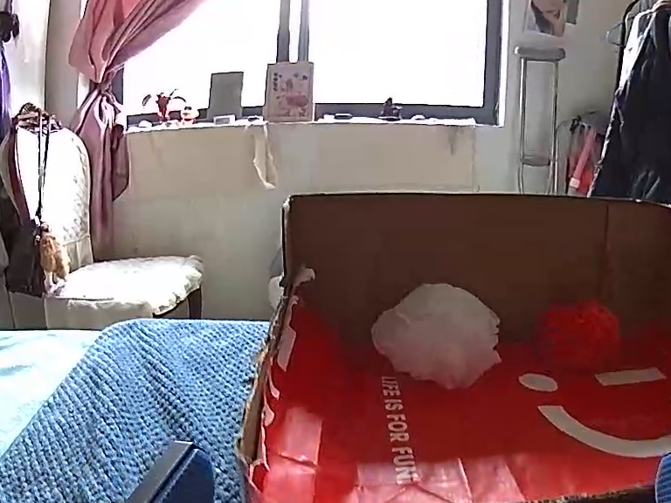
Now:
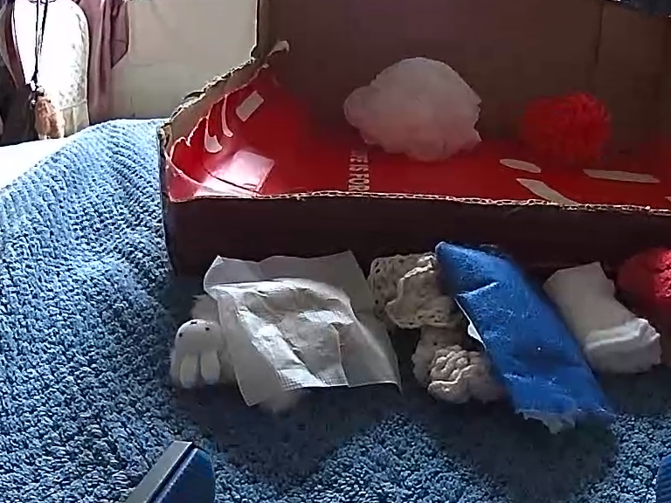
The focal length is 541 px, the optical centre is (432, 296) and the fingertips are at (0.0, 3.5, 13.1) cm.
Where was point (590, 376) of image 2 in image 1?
out of view
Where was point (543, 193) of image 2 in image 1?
[563, 423]
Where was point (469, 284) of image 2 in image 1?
out of view
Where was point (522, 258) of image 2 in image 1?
out of view
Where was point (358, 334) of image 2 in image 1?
out of view
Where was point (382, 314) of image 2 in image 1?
out of view
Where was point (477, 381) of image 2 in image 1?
out of view
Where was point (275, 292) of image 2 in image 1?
out of view
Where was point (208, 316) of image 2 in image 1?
out of view
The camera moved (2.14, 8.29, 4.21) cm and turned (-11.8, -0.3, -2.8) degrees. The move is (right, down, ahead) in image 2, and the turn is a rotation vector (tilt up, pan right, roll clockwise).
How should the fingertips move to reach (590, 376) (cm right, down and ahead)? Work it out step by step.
Same point in image 1: out of view, so can't triangulate
Depth by eye ~ 16.1 cm
Right of the camera ~ 4.9 cm
Down from the camera ~ 2.5 cm
Offset = (right, down, depth) - fingertips = (4.9, 2.5, 16.1) - (0.0, 3.5, 13.1) = (4.9, -1.0, 3.0) cm
If I closed now, would that point be between the fingertips? no
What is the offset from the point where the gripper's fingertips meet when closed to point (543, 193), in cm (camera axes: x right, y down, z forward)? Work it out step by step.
Same point in image 1: (563, 423)
Lens distortion: too large to triangulate
Depth by eye ~ 32.6 cm
Right of the camera ~ 6.9 cm
Down from the camera ~ -6.4 cm
Offset = (right, down, depth) - fingertips = (6.9, -6.4, 32.6) - (0.0, 3.5, 13.1) = (6.9, -9.9, 19.5) cm
If I closed now, would that point be between the fingertips? no
